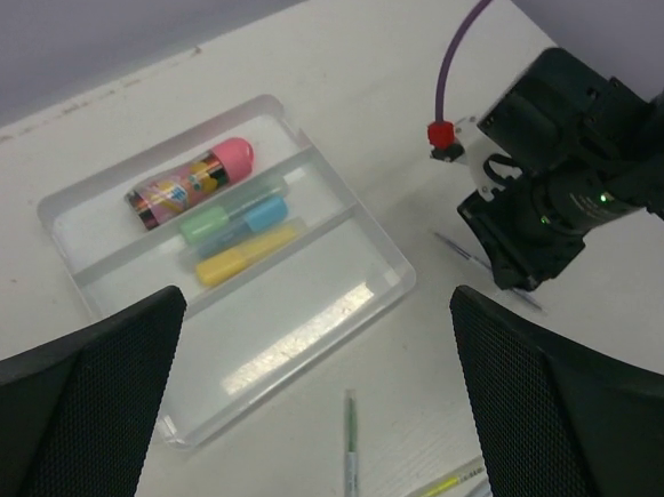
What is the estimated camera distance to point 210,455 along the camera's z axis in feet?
1.258

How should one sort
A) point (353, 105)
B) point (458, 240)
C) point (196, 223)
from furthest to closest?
point (353, 105) > point (458, 240) > point (196, 223)

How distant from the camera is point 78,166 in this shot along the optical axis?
0.461 meters

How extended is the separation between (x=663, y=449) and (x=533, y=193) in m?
0.311

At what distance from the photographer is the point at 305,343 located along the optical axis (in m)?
0.427

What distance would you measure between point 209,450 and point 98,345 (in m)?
0.328

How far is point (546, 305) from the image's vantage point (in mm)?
479

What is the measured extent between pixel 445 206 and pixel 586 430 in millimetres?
445

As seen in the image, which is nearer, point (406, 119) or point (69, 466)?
point (69, 466)

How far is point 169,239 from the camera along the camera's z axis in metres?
0.442

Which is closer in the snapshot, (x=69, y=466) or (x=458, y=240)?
(x=69, y=466)

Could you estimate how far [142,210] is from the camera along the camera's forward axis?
1.337 feet

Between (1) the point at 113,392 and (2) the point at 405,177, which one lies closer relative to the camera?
(1) the point at 113,392

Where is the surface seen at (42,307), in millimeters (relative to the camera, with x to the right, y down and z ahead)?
(-265, 54, 407)

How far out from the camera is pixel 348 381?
422 mm

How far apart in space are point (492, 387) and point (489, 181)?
298 millimetres

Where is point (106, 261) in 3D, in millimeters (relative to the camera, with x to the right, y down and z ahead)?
(-207, 12, 410)

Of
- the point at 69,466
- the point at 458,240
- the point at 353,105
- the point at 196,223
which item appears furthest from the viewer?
the point at 353,105

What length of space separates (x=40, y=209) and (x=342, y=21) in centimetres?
42.9

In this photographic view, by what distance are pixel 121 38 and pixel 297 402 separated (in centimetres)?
44.7

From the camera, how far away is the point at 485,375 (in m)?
0.122

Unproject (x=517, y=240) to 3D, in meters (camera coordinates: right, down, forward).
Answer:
(0.157, -0.007, 0.375)

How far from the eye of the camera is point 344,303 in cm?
44.7
